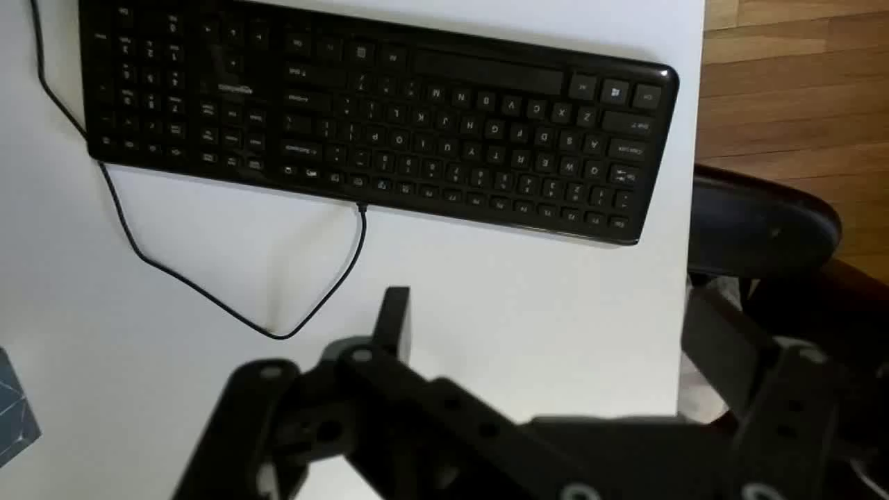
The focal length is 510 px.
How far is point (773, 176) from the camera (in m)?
1.08
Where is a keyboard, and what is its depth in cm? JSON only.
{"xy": [382, 117], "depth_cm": 39.0}
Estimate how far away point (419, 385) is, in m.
0.10
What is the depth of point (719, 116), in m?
1.05
